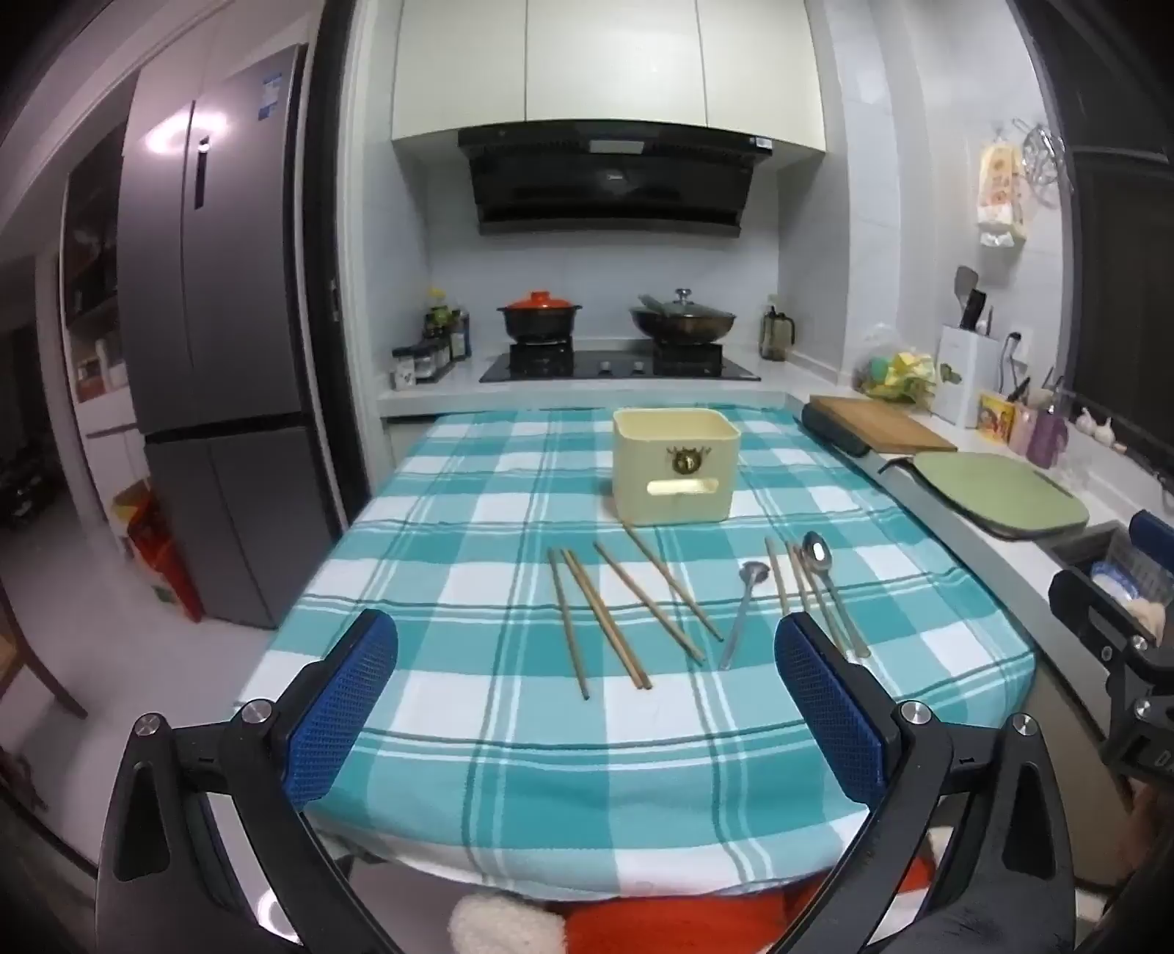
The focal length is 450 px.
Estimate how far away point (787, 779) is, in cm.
26.1
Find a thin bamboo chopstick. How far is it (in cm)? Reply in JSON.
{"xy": [637, 541], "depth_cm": 56.5}
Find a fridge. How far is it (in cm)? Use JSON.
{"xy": [213, 343], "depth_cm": 88.6}
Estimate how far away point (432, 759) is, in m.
0.285
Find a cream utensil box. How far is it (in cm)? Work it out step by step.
Pixel: (674, 459)
Edges: (613, 466), (736, 466)
Span in the image = 736 - 613 = 123 px
Physical span ~ 16.4 cm
Distance from the camera = focal length * physical span / span in the image = 450 * 16.4 / 123 = 60.0 cm
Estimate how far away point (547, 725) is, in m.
0.323
